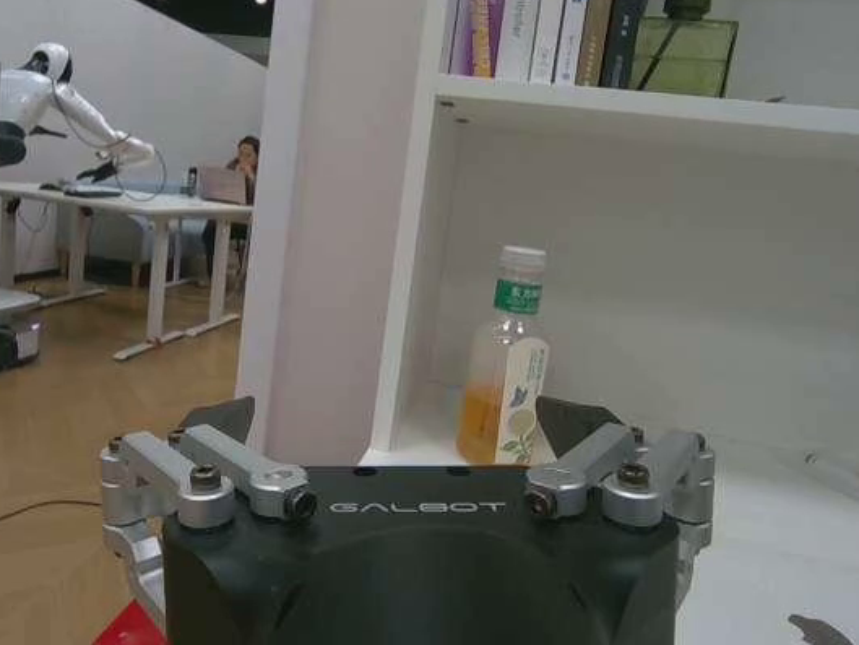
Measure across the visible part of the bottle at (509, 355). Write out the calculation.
True size ≈ 6.8 cm
Endpoints: (472, 357), (548, 354)
Size in the image = √((548 - 472)² + (357 - 354)²) = 76 px
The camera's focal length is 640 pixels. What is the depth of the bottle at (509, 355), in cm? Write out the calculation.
Depth = focal length · true size / size in the image = 640 · 6.8 / 76 = 57.3 cm
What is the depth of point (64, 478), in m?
1.914
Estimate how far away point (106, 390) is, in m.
2.650
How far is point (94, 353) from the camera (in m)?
3.100
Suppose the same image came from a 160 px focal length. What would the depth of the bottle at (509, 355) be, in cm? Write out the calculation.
Depth = focal length · true size / size in the image = 160 · 6.8 / 76 = 14.3 cm
